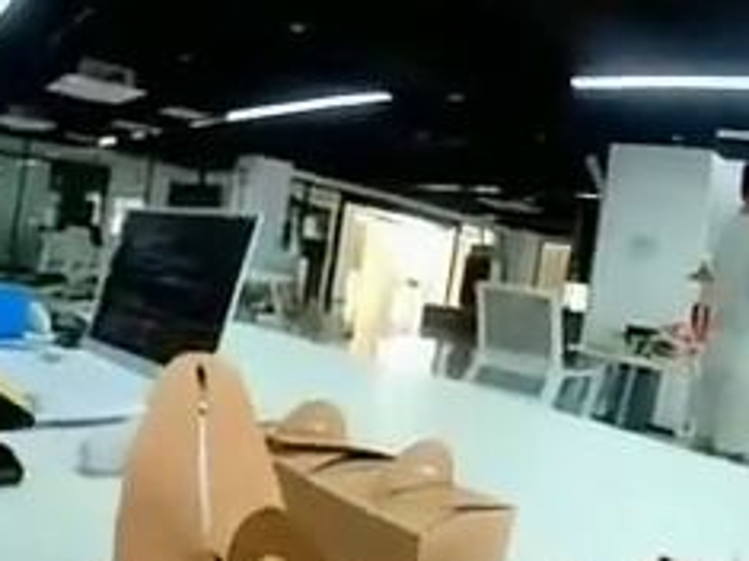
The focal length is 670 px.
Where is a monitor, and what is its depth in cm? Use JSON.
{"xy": [176, 272], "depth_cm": 90.6}
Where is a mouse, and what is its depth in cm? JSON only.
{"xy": [106, 451], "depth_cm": 58.2}
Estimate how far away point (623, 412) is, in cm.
413.6
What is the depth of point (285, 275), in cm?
554.9
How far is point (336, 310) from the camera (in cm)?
561.8
